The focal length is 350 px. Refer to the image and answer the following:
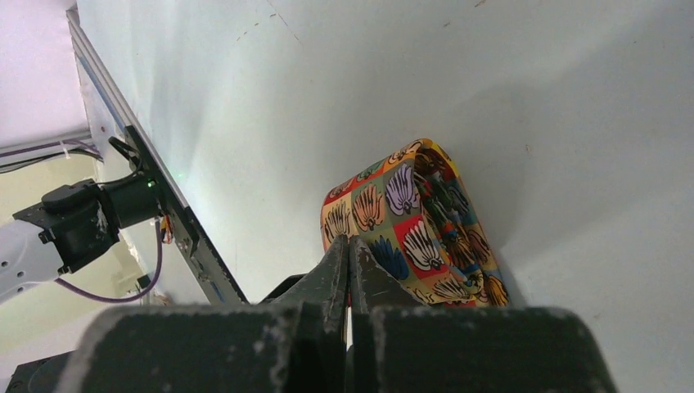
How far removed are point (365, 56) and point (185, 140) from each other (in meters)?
0.276

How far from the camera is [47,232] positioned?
37.3cm

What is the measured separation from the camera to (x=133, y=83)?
43.1 centimetres

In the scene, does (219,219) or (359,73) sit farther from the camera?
(219,219)

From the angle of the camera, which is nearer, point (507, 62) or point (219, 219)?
point (507, 62)

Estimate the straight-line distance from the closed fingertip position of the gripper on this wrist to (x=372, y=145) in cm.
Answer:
6.2

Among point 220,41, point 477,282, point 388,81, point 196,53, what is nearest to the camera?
point 477,282

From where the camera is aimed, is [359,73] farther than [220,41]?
No

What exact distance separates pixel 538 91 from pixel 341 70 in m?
0.099

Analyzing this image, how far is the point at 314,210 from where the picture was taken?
0.250 meters

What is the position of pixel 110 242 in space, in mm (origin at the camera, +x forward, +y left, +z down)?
(444, 305, 58)

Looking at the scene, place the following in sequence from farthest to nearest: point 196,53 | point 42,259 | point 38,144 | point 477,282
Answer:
point 38,144
point 42,259
point 196,53
point 477,282

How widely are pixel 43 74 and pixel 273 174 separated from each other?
59.2 centimetres

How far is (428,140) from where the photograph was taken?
0.149 meters

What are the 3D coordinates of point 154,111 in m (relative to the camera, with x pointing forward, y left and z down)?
(0.414, 0.232, -0.101)

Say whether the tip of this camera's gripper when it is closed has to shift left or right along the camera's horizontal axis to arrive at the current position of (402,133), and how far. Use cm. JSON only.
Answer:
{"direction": "right", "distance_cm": 2.6}

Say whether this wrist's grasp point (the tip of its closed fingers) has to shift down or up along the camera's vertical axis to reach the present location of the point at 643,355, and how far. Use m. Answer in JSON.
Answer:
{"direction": "down", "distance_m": 0.042}

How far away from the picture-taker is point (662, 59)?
0.099 metres

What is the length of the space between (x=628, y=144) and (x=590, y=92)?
0.067ft

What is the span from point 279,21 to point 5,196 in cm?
82.3

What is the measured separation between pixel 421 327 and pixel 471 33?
0.131 metres

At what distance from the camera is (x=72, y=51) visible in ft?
1.932

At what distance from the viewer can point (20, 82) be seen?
578 mm

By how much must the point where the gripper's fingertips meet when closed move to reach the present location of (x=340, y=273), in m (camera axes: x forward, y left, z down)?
(-0.051, 0.002, 0.003)

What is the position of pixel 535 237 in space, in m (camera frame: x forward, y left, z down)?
(0.144, -0.076, 0.016)

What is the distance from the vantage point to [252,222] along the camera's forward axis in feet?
1.086

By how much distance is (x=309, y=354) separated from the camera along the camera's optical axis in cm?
4.7
